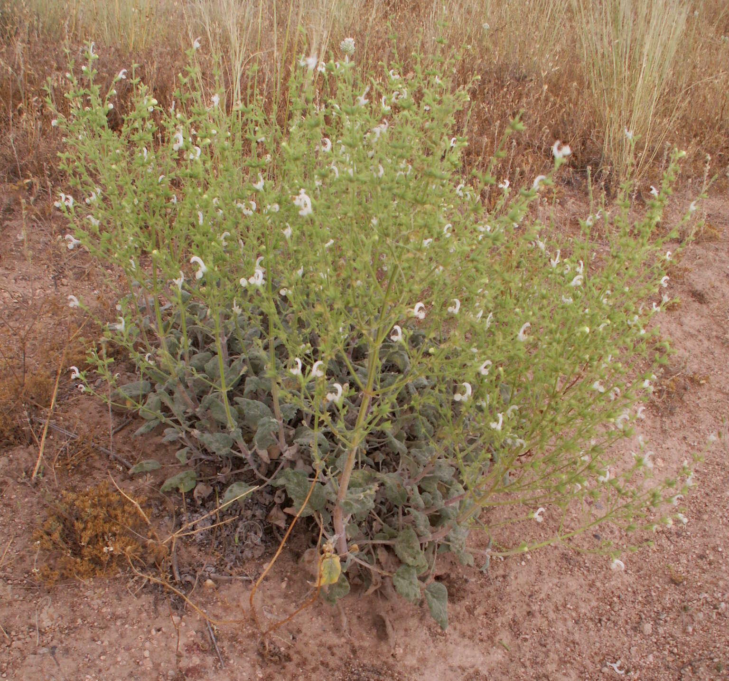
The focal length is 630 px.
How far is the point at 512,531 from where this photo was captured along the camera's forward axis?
10.3 ft

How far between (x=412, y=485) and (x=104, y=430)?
1.48m

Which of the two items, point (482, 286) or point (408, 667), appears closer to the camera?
point (482, 286)

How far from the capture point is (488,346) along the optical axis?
2.22 m

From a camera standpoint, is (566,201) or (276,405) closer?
(276,405)

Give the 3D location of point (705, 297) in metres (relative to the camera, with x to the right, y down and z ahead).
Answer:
(2.55, -0.32, 4.73)

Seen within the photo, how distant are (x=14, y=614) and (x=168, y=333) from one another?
1.26 m

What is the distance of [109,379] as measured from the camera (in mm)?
2783

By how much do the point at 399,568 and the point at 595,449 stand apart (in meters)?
0.97

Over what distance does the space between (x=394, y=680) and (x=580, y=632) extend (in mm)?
900

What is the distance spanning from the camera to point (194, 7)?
22.7 feet

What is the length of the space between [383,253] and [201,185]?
1.09 metres

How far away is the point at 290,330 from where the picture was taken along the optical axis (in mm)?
2775

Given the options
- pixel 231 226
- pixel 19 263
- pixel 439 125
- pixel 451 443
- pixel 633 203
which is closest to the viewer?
pixel 439 125

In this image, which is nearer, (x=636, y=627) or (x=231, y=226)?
(x=231, y=226)

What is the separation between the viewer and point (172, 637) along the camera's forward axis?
2.37m

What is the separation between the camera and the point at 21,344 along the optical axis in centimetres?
320

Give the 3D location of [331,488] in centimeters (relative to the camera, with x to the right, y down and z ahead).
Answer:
(-13, 60, 257)

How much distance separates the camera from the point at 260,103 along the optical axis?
4262 mm

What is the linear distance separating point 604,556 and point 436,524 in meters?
0.93

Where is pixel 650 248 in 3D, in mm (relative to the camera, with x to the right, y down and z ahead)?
(1010, -324, 2225)

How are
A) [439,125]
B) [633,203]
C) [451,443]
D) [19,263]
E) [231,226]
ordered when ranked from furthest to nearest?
1. [633,203]
2. [19,263]
3. [451,443]
4. [231,226]
5. [439,125]

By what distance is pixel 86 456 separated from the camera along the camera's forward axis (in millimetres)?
2855
